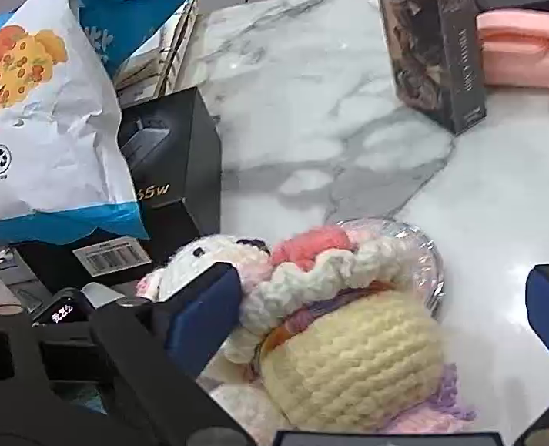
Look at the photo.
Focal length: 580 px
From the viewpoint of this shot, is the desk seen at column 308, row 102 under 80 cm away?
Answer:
Yes
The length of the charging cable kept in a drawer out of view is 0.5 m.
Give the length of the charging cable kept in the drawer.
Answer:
0.5 m
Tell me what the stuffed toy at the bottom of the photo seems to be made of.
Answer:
Crocheted or knitted yarn
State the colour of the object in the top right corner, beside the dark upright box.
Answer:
The object in the top right corner is pink.
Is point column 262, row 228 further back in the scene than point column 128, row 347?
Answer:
Yes
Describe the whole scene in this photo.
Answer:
A crocheted toy lies on a glossy marble-patterned surface, close to the dark gripper at the bottom of the view. To the left are a snack-style bag and a black box with a barcode label, and another dark box and a pink object sit toward the top right. A round, clear, shiny item is partly hidden behind the toy.
